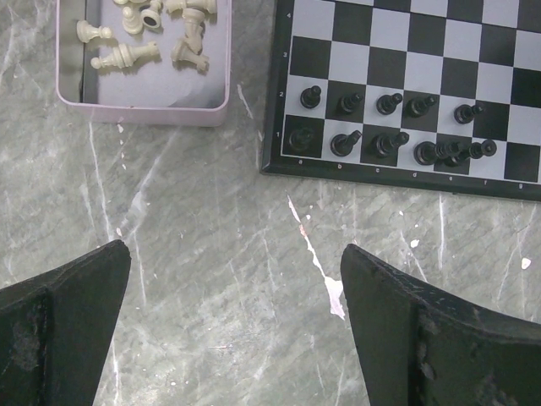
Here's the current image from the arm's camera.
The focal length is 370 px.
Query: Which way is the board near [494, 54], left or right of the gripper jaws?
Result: Right
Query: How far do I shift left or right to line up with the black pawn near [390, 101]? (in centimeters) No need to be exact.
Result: 11 cm to the right
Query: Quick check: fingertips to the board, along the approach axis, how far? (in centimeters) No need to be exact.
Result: 21 cm
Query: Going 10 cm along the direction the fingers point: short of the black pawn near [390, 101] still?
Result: Yes
